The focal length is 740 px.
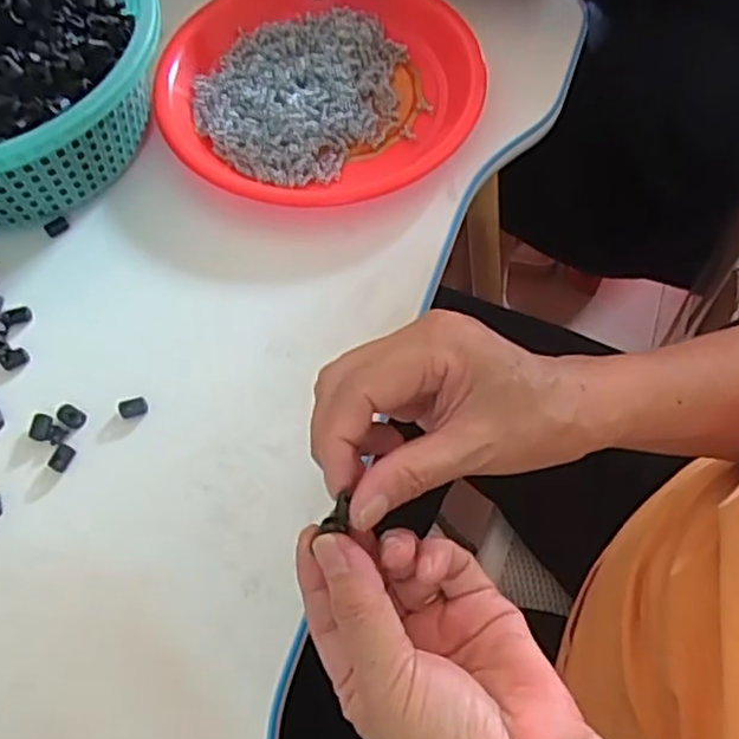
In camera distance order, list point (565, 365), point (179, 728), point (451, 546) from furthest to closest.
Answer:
point (179, 728) → point (565, 365) → point (451, 546)

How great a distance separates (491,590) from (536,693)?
0.047 m

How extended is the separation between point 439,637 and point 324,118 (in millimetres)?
373

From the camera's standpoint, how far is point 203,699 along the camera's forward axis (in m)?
0.378

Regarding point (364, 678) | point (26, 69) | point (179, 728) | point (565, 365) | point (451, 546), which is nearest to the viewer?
point (364, 678)

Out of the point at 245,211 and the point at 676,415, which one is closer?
the point at 676,415

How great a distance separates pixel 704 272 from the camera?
3.295 feet

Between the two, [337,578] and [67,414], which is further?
[67,414]

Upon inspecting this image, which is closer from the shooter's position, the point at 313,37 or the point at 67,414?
the point at 67,414

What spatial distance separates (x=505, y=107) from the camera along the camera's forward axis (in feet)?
2.081

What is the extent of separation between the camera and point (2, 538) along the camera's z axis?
424 mm

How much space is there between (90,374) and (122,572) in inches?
4.95

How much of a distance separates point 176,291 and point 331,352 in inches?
4.63

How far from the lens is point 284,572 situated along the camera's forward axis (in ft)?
1.311

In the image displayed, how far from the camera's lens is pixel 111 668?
0.386 meters

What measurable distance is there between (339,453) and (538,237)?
0.754 metres

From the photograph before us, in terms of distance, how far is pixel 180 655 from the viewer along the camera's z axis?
388 millimetres

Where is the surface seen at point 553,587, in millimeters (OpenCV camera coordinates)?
(142, 166, 551)

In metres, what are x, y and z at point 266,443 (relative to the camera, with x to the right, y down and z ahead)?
(-0.057, 0.043, 0.433)

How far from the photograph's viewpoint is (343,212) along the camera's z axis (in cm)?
48.6

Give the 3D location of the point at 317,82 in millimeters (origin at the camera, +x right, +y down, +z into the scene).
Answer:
(-35, -206, 537)

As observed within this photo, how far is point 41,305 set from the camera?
49.5 centimetres

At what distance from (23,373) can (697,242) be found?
823mm
